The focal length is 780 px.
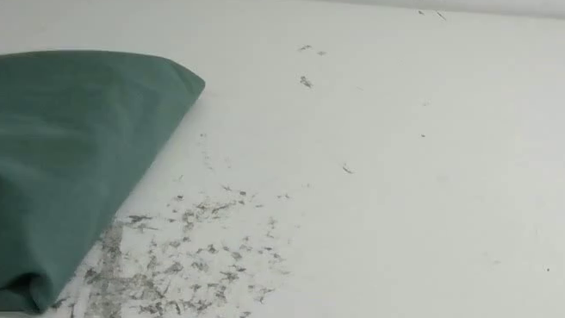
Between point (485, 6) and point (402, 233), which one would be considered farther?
point (485, 6)

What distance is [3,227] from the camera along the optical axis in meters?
0.366

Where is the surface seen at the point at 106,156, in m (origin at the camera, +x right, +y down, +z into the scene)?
(-0.093, -0.001, 0.434)

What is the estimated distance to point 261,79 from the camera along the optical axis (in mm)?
601

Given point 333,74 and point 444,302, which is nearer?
point 444,302

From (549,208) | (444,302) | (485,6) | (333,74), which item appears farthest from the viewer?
(485,6)

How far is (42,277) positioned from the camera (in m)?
0.357

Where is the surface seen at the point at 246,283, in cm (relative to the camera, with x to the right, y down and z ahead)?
(-1.8, 6.1, 38.3)

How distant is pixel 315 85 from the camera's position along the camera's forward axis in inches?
23.41

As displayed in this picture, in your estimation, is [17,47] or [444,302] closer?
[444,302]

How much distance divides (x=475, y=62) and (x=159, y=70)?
26.9cm

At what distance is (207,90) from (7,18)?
0.215 metres

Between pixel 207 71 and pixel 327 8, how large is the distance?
188 mm

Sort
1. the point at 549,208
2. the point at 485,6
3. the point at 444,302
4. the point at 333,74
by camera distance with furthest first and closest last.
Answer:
1. the point at 485,6
2. the point at 333,74
3. the point at 549,208
4. the point at 444,302

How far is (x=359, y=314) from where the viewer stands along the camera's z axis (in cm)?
36.4

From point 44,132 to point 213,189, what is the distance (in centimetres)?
9.3

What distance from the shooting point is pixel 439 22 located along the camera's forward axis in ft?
2.396

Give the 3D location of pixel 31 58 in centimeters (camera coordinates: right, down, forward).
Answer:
(-15.6, -6.2, 52.6)

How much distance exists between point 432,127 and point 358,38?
175 mm

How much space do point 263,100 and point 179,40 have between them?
0.420 ft

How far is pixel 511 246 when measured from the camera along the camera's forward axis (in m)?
0.415

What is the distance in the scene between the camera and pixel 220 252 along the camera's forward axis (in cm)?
40.7

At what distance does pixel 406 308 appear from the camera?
0.368 metres
